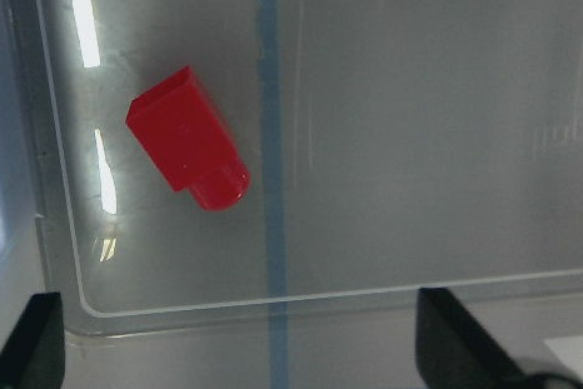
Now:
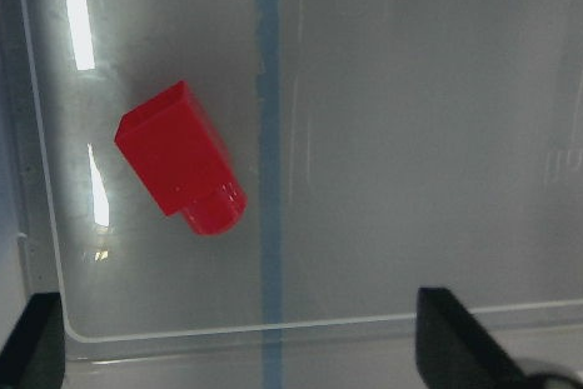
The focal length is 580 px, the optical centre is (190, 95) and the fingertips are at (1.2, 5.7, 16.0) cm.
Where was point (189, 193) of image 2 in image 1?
[196, 170]
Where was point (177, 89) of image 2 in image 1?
[182, 73]
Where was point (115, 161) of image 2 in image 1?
[126, 144]
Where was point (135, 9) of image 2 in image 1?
[142, 0]
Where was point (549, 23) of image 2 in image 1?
[540, 4]
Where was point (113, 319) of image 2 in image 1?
[126, 294]
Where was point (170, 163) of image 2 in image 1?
[178, 141]
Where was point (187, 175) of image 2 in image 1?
[193, 153]
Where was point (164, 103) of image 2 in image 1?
[171, 86]
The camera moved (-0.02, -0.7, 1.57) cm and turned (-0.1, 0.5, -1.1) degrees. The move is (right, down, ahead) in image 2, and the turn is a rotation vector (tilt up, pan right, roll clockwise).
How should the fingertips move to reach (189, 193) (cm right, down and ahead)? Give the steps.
Match in image 1: (196, 170)
Lens distortion: small
Corrected for the turn = (196, 170) rotated by (0.1, -0.5, 1.1) degrees = (190, 169)
Parallax in y = 169 − 193 = -24 px
Pixels from centre = 169 − 95 = 74 px
Depth = (focal length × move down − pixels from centre × move ahead) ÷ parallax = (580 × (-0.7) − 74 × 1.57) ÷ (-24) = (-406 − 116.18) ÷ (-24) = -522.18 ÷ (-24) = 21.8 cm
Right of the camera = (x − centre x) × depth ÷ focal length = (189 − 190) × 21.8 ÷ 580 = 0.0 cm
Down from the camera = (y − centre y) × depth ÷ focal length = (193 − 95) × 21.8 ÷ 580 = 3.7 cm
From the fingertips = (right, down, depth) − fingertips = (0.0, 3.7, 21.8) − (1.2, 5.7, 16.0) = (-1.2, -2.0, 5.8) cm
Would the fingertips close on that exact spot? no
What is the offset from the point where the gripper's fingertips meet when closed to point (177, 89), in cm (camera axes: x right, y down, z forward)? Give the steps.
Match in image 1: (182, 73)
Lens distortion: small
Corrected for the turn = (182, 73) rotated by (0.1, -0.5, 1.1) degrees = (177, 72)
Parallax in y = 72 − 89 = -17 px
Pixels from centre = 72 − 95 = -23 px
Depth = (focal length × move down − pixels from centre × move ahead) ÷ parallax = (580 × (-0.7) − (-23) × 1.57) ÷ (-17) = (-406 − (-36.11)) ÷ (-17) = -369.89 ÷ (-17) = 21.8 cm
Right of the camera = (x − centre x) × depth ÷ focal length = (177 − 190) × 21.8 ÷ 580 = -0.5 cm
Down from the camera = (y − centre y) × depth ÷ focal length = (89 − 95) × 21.8 ÷ 580 = -0.2 cm
From the fingertips = (right, down, depth) − fingertips = (-0.5, -0.2, 21.8) − (1.2, 5.7, 16.0) = (-1.7, -5.9, 5.8) cm
Would the fingertips close on that exact spot? no
